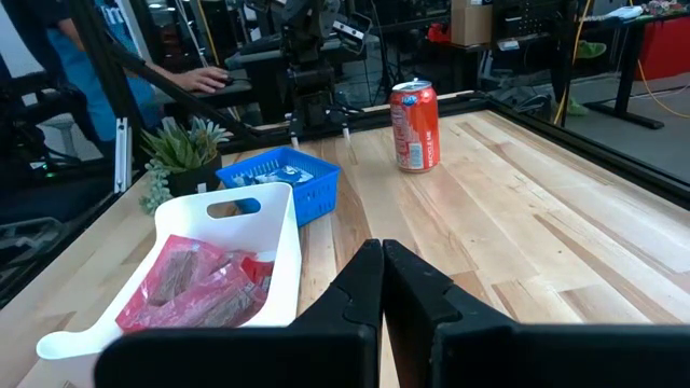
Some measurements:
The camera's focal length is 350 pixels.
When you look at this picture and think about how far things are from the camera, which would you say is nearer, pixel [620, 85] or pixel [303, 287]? pixel [303, 287]
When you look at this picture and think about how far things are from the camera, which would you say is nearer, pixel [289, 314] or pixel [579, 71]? pixel [289, 314]
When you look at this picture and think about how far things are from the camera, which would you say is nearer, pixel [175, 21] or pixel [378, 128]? pixel [378, 128]
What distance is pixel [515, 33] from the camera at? 2.13 metres
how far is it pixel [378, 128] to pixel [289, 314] 0.53 metres
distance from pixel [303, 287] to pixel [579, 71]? 3.88 metres
